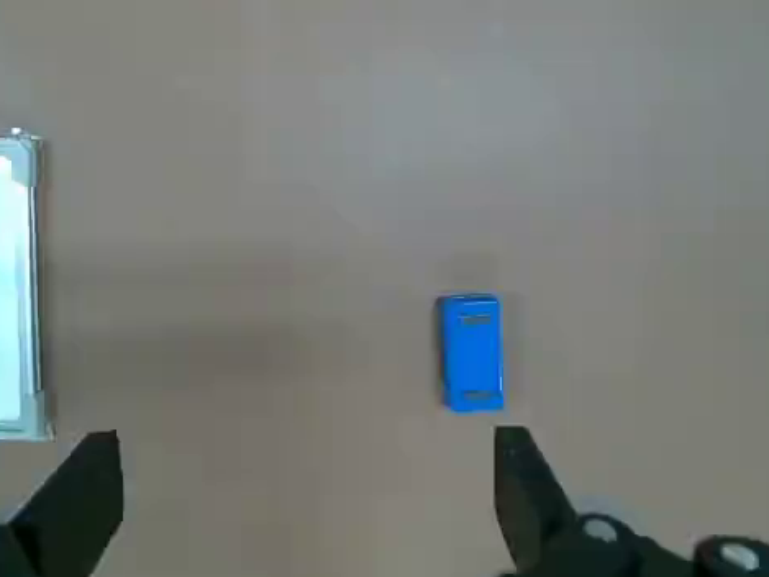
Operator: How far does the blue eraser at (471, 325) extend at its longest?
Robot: It's 11.2 cm long.
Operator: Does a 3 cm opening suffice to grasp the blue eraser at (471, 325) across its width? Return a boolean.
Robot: False
